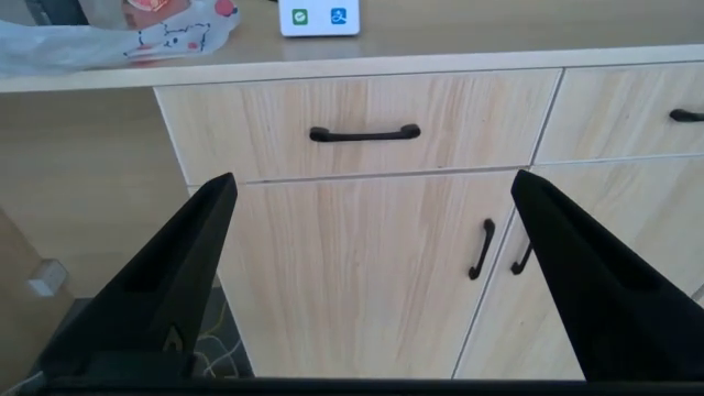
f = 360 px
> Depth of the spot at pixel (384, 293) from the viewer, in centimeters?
approximately 65.8 centimeters
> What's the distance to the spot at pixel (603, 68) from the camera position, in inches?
approximately 16.9 inches
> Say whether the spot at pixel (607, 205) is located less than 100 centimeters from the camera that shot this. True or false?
true
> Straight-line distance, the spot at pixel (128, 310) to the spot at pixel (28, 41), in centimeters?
approximately 33.1 centimeters
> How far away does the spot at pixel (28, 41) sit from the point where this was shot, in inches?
approximately 11.0 inches
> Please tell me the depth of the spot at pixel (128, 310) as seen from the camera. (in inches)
approximately 2.7 inches
